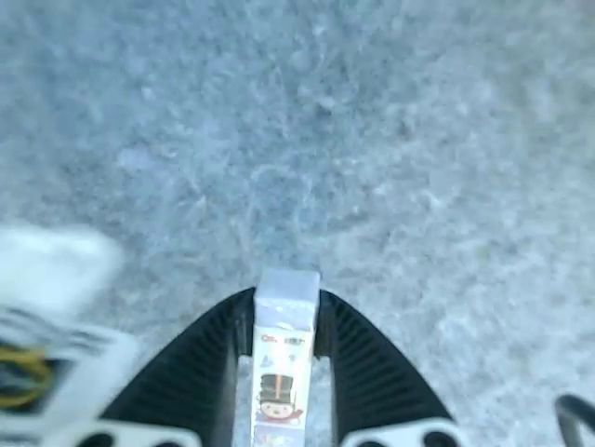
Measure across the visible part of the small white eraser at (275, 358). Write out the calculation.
True size ≈ 1.7 cm
Edge pixels: (253, 357), (311, 361)
Size in pixels = √((311 - 253)² + (361 - 357)²) = 58 px
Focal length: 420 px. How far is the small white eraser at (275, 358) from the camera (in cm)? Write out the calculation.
Distance = focal length × true size / size in pixels = 420 × 1.7 / 58 = 12.3 cm
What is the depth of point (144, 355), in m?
0.18
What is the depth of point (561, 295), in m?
0.16
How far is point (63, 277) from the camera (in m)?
0.17
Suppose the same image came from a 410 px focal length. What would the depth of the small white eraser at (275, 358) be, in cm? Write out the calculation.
Distance = focal length × true size / size in pixels = 410 × 1.7 / 58 = 12.0 cm
